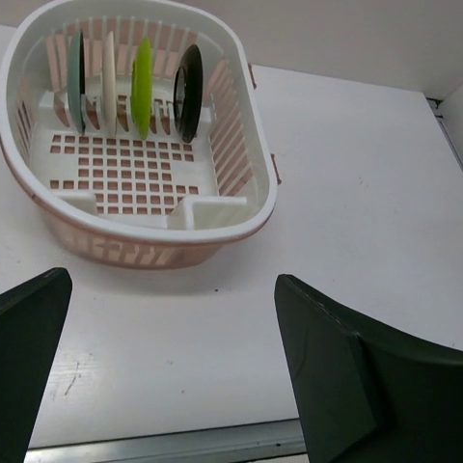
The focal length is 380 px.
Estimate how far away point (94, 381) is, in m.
0.470
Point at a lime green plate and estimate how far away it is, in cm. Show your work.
Location: (142, 65)
Edges: (139, 133), (145, 38)
Apparent size = √((145 − 139)² + (133 − 38)²) = 95 px
True size ≈ 13.1 cm
Distance = focal length × true size / apparent size = 380 × 13.1 / 95 = 52.4 cm
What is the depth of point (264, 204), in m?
0.450
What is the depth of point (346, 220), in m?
0.691
